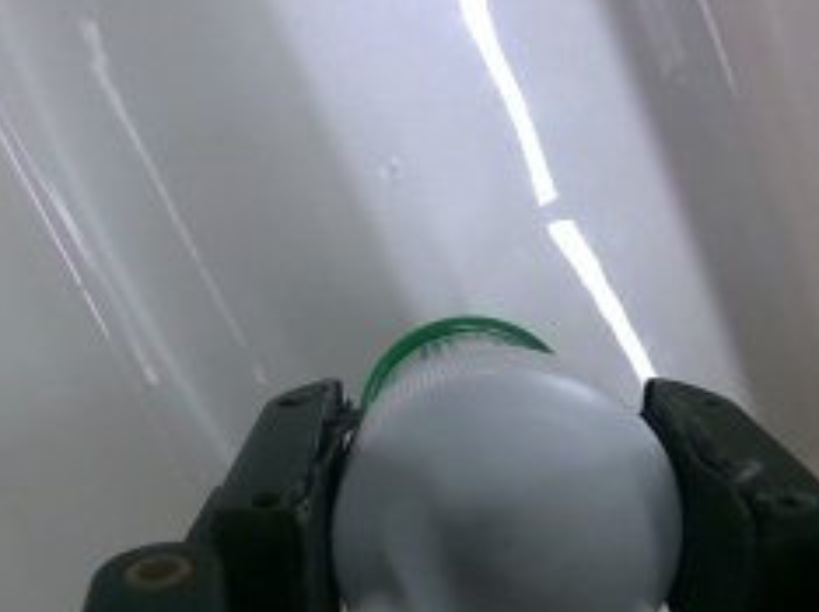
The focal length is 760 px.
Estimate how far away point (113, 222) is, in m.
0.17
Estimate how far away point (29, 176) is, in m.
0.17
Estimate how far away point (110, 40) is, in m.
0.16
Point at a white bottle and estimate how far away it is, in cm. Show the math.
Position in the image: (498, 536)
Opposite edges: (346, 471), (678, 557)
Size in pixels = √((678 - 346)² + (557 - 471)²) = 343 px
Real size ≈ 3.9 cm
Depth = focal length × real size / size in pixels = 760 × 3.9 / 343 = 8.6 cm
